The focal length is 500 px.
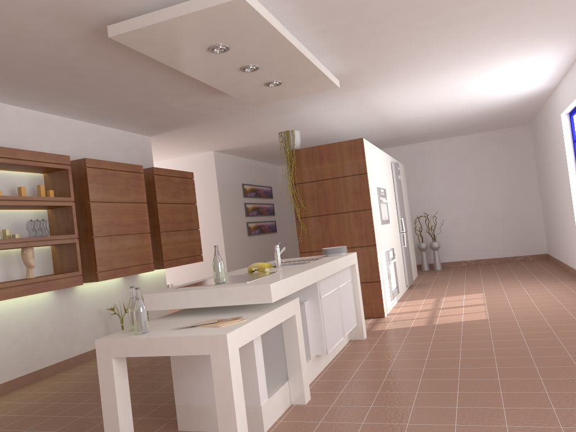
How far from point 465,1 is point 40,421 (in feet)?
13.3

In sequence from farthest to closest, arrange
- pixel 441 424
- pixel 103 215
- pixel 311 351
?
pixel 103 215
pixel 311 351
pixel 441 424

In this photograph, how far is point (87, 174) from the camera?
4813 millimetres

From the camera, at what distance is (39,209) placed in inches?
181

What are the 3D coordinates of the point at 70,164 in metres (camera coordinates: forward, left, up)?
(4.62, 2.02, 0.48)

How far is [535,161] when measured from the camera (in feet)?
30.2

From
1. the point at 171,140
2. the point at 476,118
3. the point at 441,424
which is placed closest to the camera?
the point at 441,424

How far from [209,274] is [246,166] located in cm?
222

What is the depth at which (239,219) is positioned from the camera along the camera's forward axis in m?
8.72

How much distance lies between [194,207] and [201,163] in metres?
1.73

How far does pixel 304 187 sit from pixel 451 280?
3409 mm

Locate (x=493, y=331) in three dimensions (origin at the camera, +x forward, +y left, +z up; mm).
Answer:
(4327, -1783, -998)

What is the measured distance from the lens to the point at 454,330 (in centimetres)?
452

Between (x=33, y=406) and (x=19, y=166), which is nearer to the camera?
(x=33, y=406)

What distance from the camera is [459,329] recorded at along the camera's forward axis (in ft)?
14.9

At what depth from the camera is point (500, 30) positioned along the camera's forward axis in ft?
13.4

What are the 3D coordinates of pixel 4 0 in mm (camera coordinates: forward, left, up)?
(2714, 1541, 1174)

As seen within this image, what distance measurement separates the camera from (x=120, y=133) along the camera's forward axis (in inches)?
234

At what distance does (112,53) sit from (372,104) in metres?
3.43

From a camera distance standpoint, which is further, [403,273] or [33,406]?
[403,273]

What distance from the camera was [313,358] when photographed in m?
3.59

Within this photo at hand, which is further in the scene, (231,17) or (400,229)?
(400,229)

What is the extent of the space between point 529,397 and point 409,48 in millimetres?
2874
